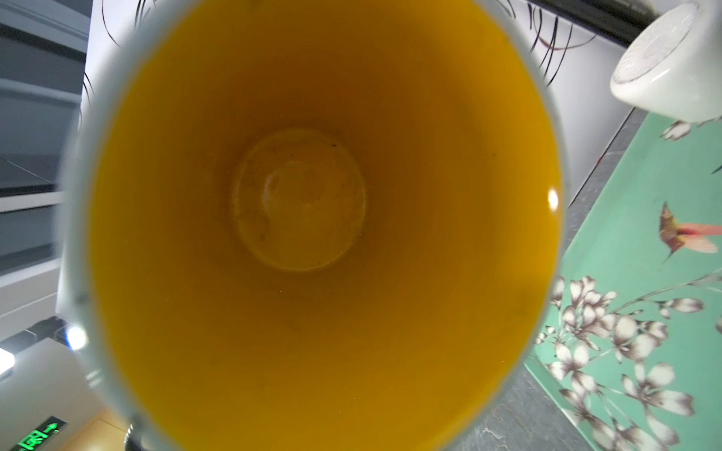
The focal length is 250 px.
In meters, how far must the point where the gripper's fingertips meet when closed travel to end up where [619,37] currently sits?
0.609

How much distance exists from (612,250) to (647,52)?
20.9 centimetres

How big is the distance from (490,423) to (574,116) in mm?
492

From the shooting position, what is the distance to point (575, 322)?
321 millimetres

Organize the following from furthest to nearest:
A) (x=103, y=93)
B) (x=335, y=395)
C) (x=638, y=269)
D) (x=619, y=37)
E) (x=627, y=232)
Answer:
1. (x=619, y=37)
2. (x=627, y=232)
3. (x=638, y=269)
4. (x=335, y=395)
5. (x=103, y=93)

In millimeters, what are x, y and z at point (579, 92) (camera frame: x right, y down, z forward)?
(382, -207, 424)

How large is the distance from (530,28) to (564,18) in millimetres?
50

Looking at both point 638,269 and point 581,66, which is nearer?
point 638,269

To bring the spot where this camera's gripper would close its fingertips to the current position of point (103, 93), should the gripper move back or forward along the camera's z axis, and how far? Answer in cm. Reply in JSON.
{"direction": "back", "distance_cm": 4.6}

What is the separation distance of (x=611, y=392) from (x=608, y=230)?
0.181 metres

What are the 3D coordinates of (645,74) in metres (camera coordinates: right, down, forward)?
(0.307, -0.147, 0.264)

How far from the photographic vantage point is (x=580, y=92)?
0.424m

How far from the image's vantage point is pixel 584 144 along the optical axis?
1.435 ft

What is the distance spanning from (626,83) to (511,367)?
0.396 metres

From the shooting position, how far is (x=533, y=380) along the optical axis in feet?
1.140

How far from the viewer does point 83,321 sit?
47 mm

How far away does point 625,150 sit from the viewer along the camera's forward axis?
0.355 metres

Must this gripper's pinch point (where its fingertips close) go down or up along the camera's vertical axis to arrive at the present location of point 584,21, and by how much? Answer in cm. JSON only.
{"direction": "up", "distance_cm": 34.8}

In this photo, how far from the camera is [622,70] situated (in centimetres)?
29.5

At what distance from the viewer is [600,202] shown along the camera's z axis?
1.135 feet

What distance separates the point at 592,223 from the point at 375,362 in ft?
1.392

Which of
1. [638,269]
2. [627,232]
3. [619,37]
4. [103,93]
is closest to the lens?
[103,93]

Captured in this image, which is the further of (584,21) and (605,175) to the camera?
(584,21)

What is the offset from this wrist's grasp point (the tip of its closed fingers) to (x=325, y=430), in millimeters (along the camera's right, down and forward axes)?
(-5, -4, -34)

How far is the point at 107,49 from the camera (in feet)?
1.660

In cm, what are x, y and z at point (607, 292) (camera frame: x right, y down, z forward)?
(30.1, 7.7, 29.7)
